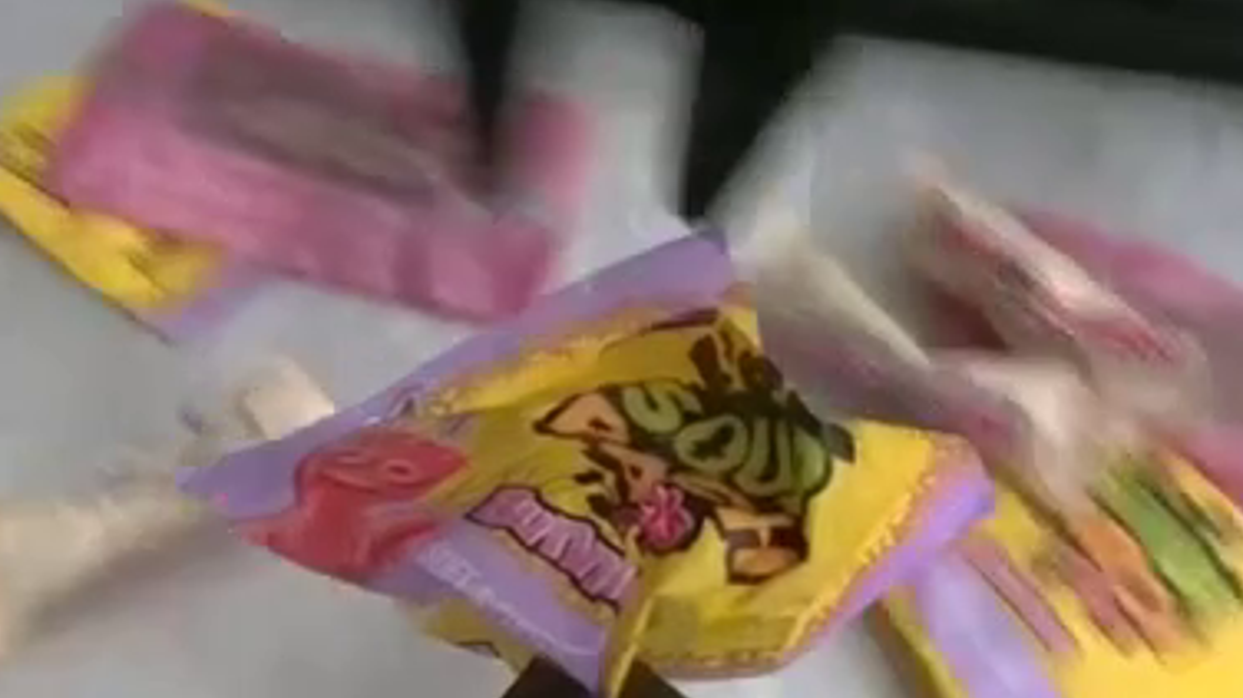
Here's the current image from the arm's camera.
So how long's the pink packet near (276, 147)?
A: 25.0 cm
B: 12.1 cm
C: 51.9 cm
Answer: B: 12.1 cm
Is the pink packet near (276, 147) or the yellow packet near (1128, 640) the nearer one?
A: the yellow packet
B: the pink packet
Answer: A: the yellow packet
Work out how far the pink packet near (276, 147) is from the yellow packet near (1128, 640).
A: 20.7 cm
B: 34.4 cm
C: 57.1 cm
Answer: A: 20.7 cm
